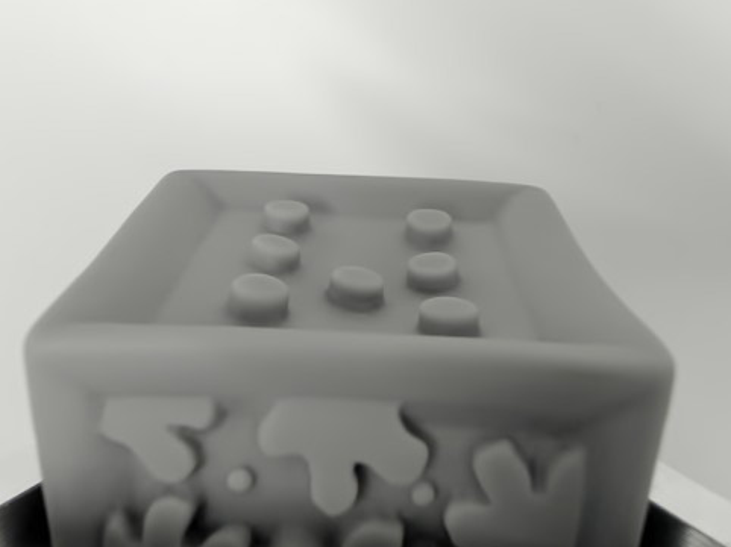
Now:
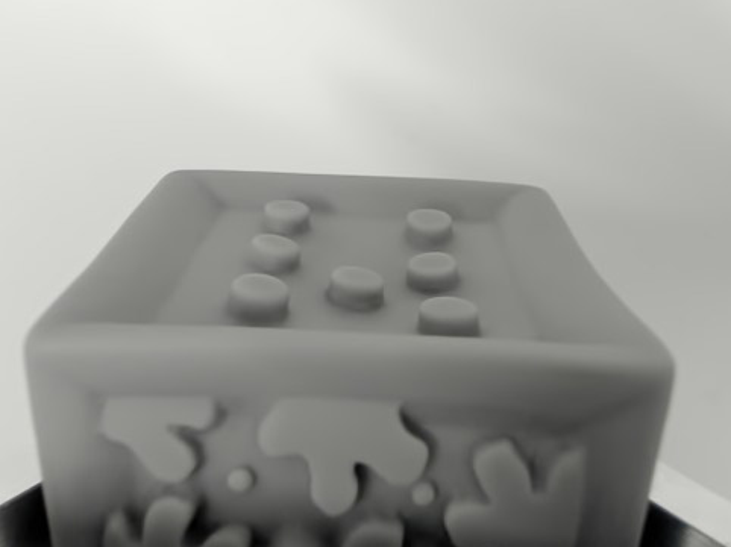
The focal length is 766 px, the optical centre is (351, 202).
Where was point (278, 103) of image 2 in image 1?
[449, 101]
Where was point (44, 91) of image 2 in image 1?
[225, 85]
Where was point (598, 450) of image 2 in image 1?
on the gripper
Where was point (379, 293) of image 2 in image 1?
moved
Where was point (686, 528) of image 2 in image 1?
on the gripper
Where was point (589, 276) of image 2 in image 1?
on the gripper
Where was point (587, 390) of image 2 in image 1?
on the gripper
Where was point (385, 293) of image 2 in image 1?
moved
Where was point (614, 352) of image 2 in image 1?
on the gripper
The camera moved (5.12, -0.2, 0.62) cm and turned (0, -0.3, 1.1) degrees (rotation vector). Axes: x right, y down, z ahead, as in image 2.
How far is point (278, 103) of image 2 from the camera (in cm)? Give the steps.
Same point in image 1: (449, 101)
Lens distortion: small
Without the rotation = (449, 101) rotated by (0, 0.3, -1.1) degrees = (451, 99)
Shift in x = 451 − 278 = 173 px
Pixels from centre = 451 − 351 = 100 px
Depth = (focal length × move right − pixels from centre × move ahead) / shift = (766 × 5.12 − 100 × 0.62) / 173 = (3921.92 − 62) / 173 = 3859.92 / 173 = 22.3 cm
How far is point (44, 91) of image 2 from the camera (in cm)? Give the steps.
Same point in image 1: (225, 85)
Lens distortion: small
Without the rotation = (225, 85) rotated by (0, 0.3, -1.1) degrees = (227, 87)
Shift in x = 227 − 44 = 183 px
Pixels from centre = 227 − 351 = -124 px
Depth = (focal length × move right − pixels from centre × move ahead) / shift = (766 × 5.12 − (-124) × 0.62) / 183 = (3921.92 − (-76.88)) / 183 = 3998.8 / 183 = 21.9 cm
